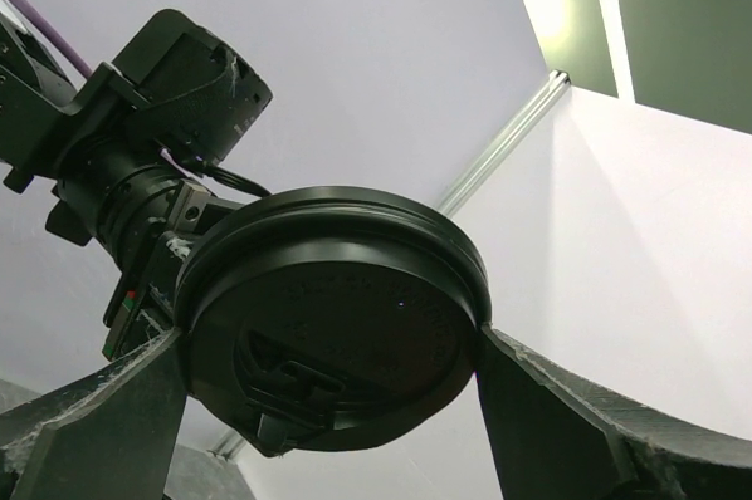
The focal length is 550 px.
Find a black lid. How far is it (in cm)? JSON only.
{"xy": [332, 297], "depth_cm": 13.1}
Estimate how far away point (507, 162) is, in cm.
100.6
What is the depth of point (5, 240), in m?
0.657
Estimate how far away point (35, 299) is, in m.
0.711
